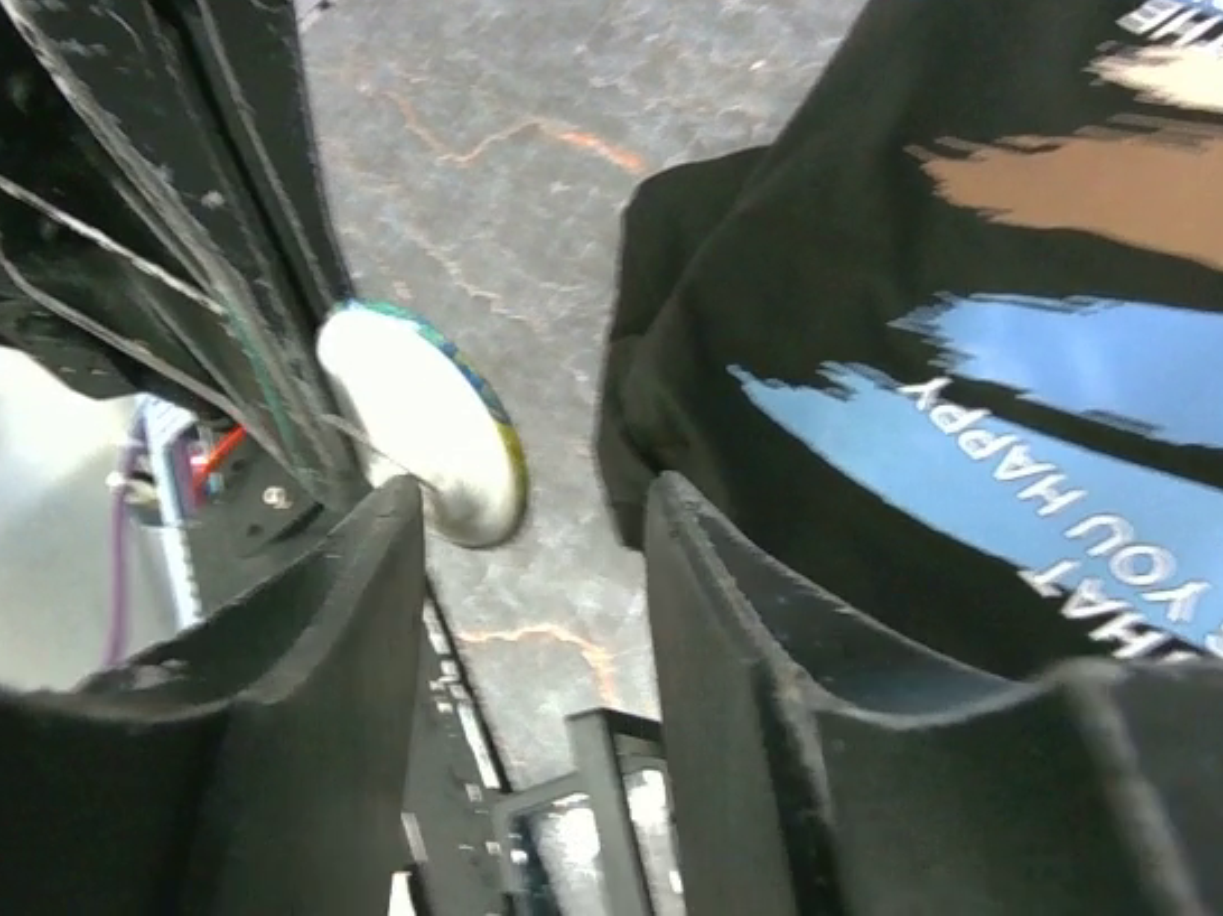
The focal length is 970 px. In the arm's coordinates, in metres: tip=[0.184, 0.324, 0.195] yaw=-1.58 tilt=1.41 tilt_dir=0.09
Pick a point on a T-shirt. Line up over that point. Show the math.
T-shirt: at (1056, 332)
Where the gripper would land: (535, 490)
Offset right in the image ≈ 0.077 m
Offset up in the image ≈ 0.091 m
Image right, in the arm's axes = (cos(yaw), sin(yaw)) = (cos(-1.58), sin(-1.58)) = (-0.009, -1.000)
Image up, in the arm's axes = (-sin(yaw), cos(yaw)) = (1.000, -0.009)
Move = offset right · image right + offset up · image up = 0.077 · (-0.009, -1.000) + 0.091 · (1.000, -0.009) = (0.090, -0.078) m
New position = tip + move = (0.184, 0.324) + (0.090, -0.078) = (0.274, 0.246) m
Distance to move = √(0.090² + (-0.078)²) = 0.119 m
Lined up before moving (within 0.02 m)? 0.119 ≥ 0.02, so no
